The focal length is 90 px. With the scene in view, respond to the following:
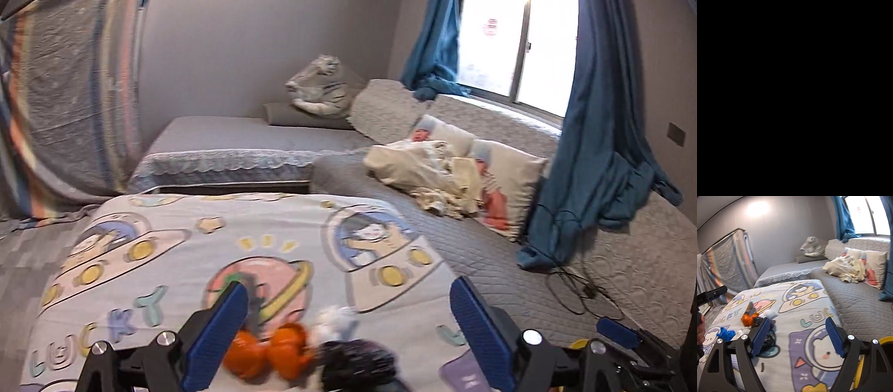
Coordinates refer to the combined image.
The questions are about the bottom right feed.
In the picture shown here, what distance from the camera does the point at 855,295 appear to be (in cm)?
59.1

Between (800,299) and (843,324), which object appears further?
(843,324)

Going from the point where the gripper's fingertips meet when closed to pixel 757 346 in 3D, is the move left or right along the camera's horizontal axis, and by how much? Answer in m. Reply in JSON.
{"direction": "left", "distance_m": 0.041}

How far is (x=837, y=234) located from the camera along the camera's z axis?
4.687 ft

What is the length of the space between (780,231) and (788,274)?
1353 mm

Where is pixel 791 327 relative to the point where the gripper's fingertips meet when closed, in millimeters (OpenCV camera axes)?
(-18, 82, 181)

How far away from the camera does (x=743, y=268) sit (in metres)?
1.76

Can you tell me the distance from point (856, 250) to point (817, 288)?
36.92 inches

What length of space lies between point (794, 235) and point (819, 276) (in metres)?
1.58

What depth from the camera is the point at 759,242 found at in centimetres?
199.6

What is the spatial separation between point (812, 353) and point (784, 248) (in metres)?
2.35

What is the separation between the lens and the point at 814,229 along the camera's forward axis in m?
1.93

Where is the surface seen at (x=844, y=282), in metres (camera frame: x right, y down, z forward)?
(0.479, -0.109, 0.804)

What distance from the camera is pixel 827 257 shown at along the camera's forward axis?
196.5 cm

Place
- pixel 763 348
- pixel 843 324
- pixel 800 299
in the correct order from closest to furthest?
pixel 763 348 < pixel 800 299 < pixel 843 324

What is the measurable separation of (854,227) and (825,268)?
129.1 centimetres

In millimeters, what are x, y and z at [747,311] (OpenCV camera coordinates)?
(-228, 83, 401)

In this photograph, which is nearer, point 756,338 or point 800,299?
point 756,338

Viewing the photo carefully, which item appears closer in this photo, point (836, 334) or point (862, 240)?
point (836, 334)

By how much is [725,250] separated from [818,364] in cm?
242.8

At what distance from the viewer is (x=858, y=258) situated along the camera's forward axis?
872 millimetres

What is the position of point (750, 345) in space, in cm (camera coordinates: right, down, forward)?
(-4.0, 4.6, 6.7)

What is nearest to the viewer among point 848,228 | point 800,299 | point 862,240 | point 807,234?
point 800,299

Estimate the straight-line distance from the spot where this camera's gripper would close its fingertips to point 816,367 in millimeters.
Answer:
154

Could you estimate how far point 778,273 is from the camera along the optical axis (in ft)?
5.04

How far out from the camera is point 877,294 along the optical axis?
0.53 meters

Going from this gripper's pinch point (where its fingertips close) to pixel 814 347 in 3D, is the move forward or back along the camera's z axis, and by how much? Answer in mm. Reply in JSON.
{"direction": "forward", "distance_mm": 94}
